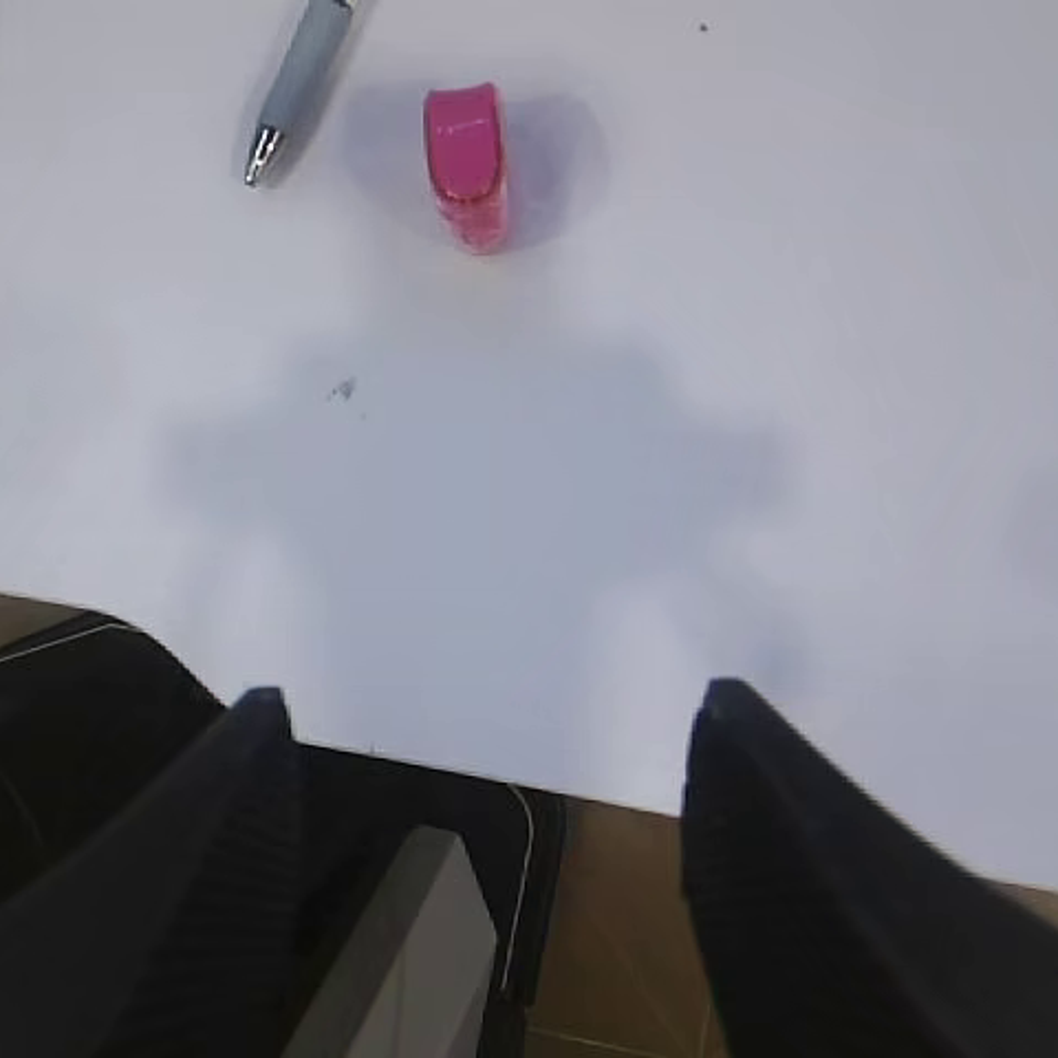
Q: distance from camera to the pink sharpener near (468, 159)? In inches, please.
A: 10.4 inches
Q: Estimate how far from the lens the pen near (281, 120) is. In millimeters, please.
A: 297 millimeters
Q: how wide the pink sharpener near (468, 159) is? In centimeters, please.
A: 1.8 centimeters
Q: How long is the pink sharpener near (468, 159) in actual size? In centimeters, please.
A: 4.1 centimeters
